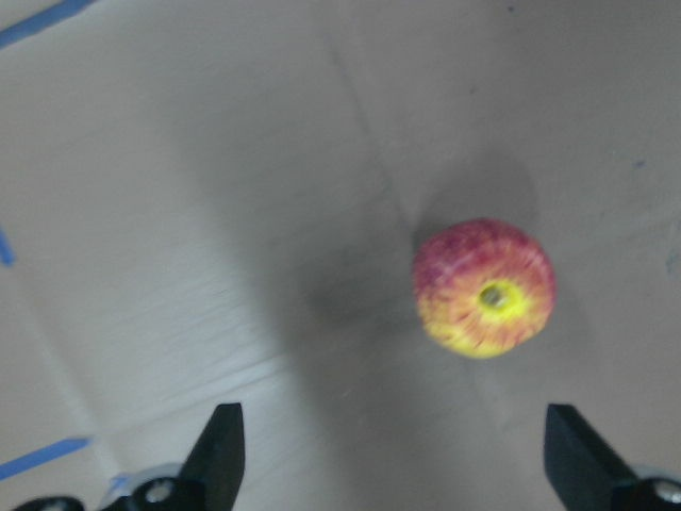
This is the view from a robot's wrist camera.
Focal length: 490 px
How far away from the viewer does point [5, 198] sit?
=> The camera is 12.0 in from point [5, 198].
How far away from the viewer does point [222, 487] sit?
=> The camera is 4.9 in from point [222, 487].
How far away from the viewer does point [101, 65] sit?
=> The camera is 11.5 in from point [101, 65].
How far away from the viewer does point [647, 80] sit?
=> The camera is 11.3 in from point [647, 80].
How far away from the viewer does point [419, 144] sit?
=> The camera is 11.6 in from point [419, 144].
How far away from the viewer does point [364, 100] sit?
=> The camera is 11.5 in from point [364, 100].
